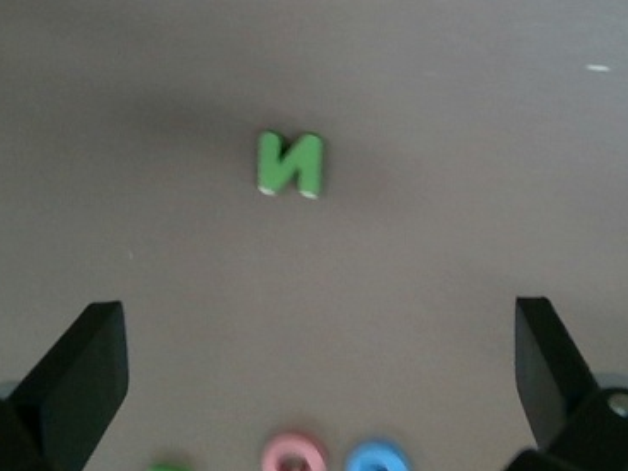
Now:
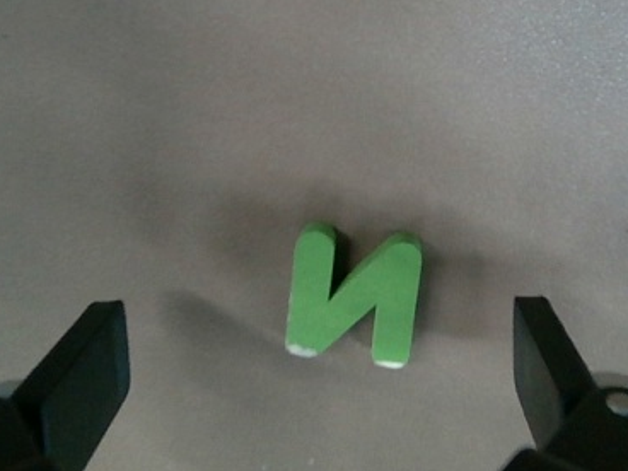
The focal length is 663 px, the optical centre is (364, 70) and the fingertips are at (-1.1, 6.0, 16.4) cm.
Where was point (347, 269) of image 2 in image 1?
[285, 150]
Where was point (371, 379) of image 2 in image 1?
[301, 204]
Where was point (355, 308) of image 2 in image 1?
[290, 168]
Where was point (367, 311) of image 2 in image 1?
[295, 170]
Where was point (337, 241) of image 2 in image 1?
[281, 138]
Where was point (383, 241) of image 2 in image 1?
[301, 136]
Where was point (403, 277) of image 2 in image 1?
[312, 154]
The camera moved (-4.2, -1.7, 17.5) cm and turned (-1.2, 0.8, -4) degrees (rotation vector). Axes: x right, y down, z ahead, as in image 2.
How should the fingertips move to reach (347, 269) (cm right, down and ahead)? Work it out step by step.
Match in image 1: (285, 150)
Lens distortion: small
Corrected for the turn = (285, 150) rotated by (1.2, -0.8, 4) degrees = (271, 130)
Disparity in y = 130 - 269 = -139 px
Pixels from centre = 130 - 70 = 60 px
Depth = (focal length · move down - pixels from centre · move ahead) / disparity = (663 · (-1.7) - 60 · 17.5) / (-139) = (-1127.1 - 1050) / (-139) = -2177.1 / (-139) = 15.7 cm
Right of the camera = (x - centre x) · depth / focal length = (347 - 364) · 15.7 / 663 = -0.4 cm
Down from the camera = (y - centre y) · depth / focal length = (269 - 70) · 15.7 / 663 = 4.7 cm
Offset = (right, down, depth) - fingertips = (-0.4, 4.7, 15.7) - (-1.1, 6.0, 16.4) = (0.7, -1.3, -0.7) cm
Between the fingers? maybe
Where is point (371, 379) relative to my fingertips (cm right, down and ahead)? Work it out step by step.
Match in image 1: (301, 204)
Lens distortion: small
Corrected for the turn = (301, 204) rotated by (1.2, -0.8, 4) degrees = (283, 185)
Disparity in y = 185 - 379 = -194 px
Pixels from centre = 185 - 70 = 115 px
Depth = (focal length · move down - pixels from centre · move ahead) / disparity = (663 · (-1.7) - 115 · 17.5) / (-194) = (-1127.1 - 2012.5) / (-194) = -3139.6 / (-194) = 16.2 cm
Right of the camera = (x - centre x) · depth / focal length = (371 - 364) · 16.2 / 663 = 0.2 cm
Down from the camera = (y - centre y) · depth / focal length = (379 - 70) · 16.2 / 663 = 7.6 cm
Offset = (right, down, depth) - fingertips = (0.2, 7.6, 16.2) - (-1.1, 6.0, 16.4) = (1.3, 1.6, -0.2) cm
Between the fingers? maybe
